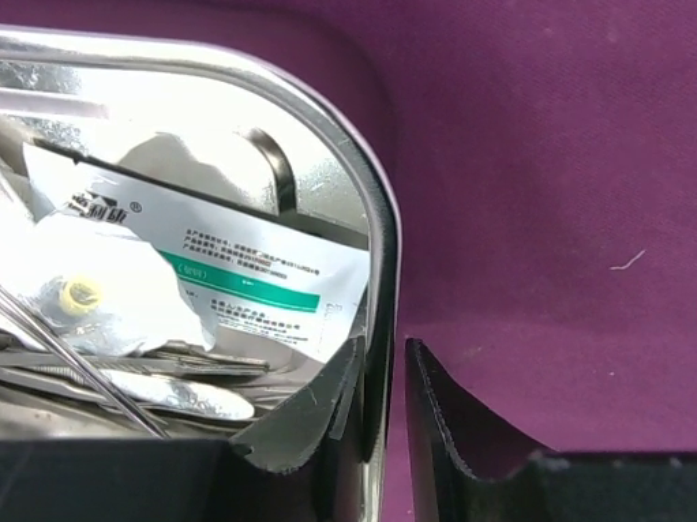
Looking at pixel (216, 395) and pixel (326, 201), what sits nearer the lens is pixel (326, 201).
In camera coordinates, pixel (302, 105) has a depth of 107 mm.
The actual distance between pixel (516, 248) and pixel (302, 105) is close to 63 mm.
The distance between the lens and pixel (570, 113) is 109 mm.
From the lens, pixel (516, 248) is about 133 mm away.
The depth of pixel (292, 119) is 119 mm.
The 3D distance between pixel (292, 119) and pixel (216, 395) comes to 105 mm.
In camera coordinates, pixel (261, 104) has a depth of 118 mm.
